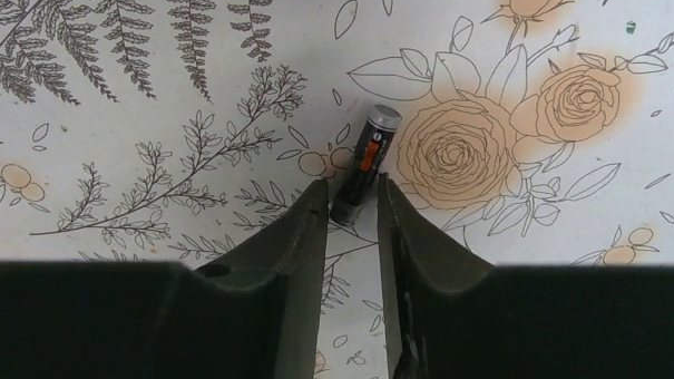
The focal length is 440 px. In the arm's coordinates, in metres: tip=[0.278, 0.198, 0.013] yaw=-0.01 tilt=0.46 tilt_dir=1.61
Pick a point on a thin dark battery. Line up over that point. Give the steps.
Thin dark battery: pixel (382, 124)
Going straight down, the gripper lands at: (352, 190)
Offset right in the image: about 0.010 m
Offset up in the image: about 0.026 m
Image right, in the arm's axes = (cos(yaw), sin(yaw)) = (cos(-0.01), sin(-0.01)) = (1.000, -0.010)
Image up, in the arm's axes = (-sin(yaw), cos(yaw)) = (0.010, 1.000)
Move = offset right * image right + offset up * image up = 0.010 * (1.000, -0.010) + 0.026 * (0.010, 1.000) = (0.010, 0.026) m
Target = tip + move = (0.278, 0.198) + (0.010, 0.026) = (0.288, 0.224) m
Length of the move = sqrt(0.010^2 + 0.026^2) = 0.028 m
Lined up before the move (within 0.02 m)? 0.028 >= 0.02, so no
